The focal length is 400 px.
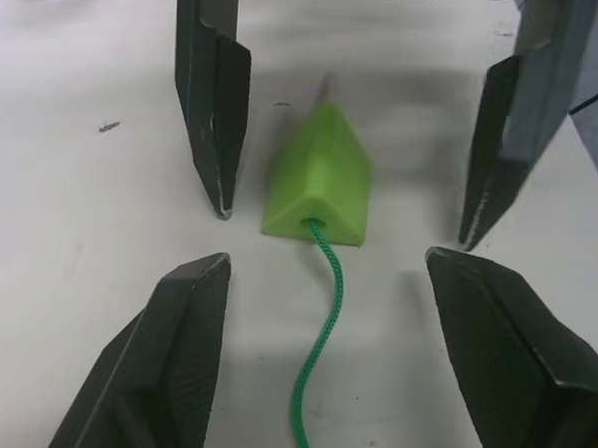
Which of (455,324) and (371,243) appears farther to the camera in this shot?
(371,243)

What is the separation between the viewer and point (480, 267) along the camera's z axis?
0.256 feet

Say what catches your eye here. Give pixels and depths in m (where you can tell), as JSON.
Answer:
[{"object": "light green block", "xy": [319, 177], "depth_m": 0.103}, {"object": "green lace", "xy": [337, 304]}]

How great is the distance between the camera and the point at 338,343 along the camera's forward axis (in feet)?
0.34

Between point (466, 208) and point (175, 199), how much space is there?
0.09 metres

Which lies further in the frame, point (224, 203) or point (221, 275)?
point (224, 203)

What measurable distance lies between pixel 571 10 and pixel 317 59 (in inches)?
3.43

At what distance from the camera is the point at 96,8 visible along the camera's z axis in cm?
17.5

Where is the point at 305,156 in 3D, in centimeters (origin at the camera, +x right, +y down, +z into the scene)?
(0.2, -1.9, 11.0)

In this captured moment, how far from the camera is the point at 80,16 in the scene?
0.566 ft

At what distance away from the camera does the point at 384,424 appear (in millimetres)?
95

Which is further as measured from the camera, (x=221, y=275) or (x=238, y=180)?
(x=238, y=180)

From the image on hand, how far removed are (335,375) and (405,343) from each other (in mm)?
20

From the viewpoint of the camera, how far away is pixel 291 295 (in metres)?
0.11

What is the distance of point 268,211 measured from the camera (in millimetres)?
117

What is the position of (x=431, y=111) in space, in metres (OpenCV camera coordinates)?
(0.047, -0.040, 0.141)

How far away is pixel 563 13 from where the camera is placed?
0.09 metres

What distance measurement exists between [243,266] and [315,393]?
40 mm
